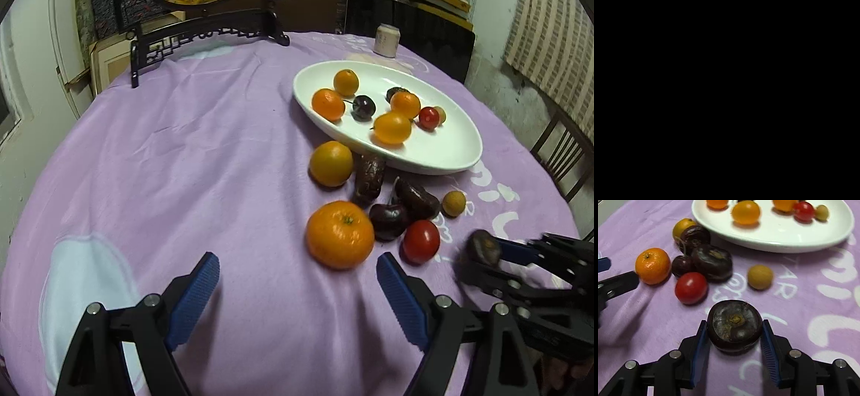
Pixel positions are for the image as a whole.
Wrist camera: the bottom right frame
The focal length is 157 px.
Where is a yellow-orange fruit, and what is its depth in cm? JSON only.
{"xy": [682, 227], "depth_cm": 18.8}
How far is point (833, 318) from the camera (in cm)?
12.8
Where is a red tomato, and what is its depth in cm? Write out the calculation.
Location: (690, 287)
Edge pixels: (674, 288), (708, 288)
Span in pixels = 708 − 674 = 34 px
Physical span ≈ 3.3 cm
Distance = focal length × physical span / span in pixels = 157 × 3.3 / 34 = 15.2 cm
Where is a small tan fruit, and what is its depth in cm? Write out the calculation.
Location: (759, 276)
Edge pixels: (760, 264), (760, 291)
Span in pixels = 291 − 264 = 27 px
Physical span ≈ 2.5 cm
Distance = focal length × physical span / span in pixels = 157 × 2.5 / 27 = 14.5 cm
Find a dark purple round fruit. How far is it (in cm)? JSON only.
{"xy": [735, 329], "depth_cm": 10.6}
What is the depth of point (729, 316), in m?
0.112
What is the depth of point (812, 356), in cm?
11.3
